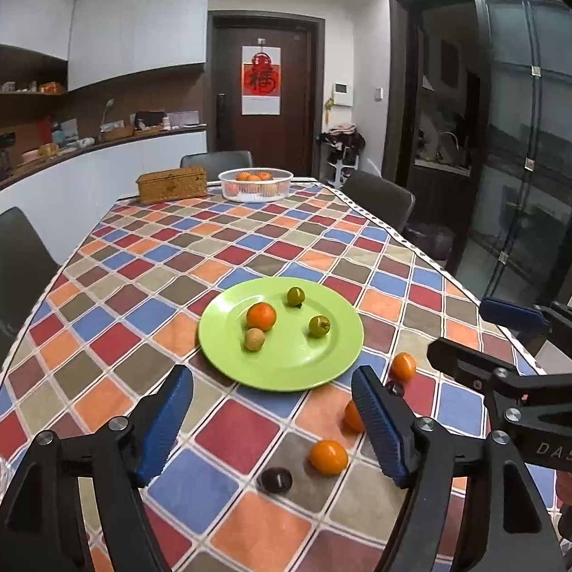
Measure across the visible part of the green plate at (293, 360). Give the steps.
Physical span ≈ 21.9 cm
Opposite edges: (198, 334), (363, 334)
Span in pixels = 363 − 198 = 165 px
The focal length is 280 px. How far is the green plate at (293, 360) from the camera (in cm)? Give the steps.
Distance = focal length × physical span / span in pixels = 280 × 21.9 / 165 = 37.2 cm
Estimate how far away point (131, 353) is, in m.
0.35
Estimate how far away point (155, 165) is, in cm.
170.7
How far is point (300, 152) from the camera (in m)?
2.34
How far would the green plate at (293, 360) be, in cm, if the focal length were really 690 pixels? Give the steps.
Distance = focal length × physical span / span in pixels = 690 × 21.9 / 165 = 91.6 cm
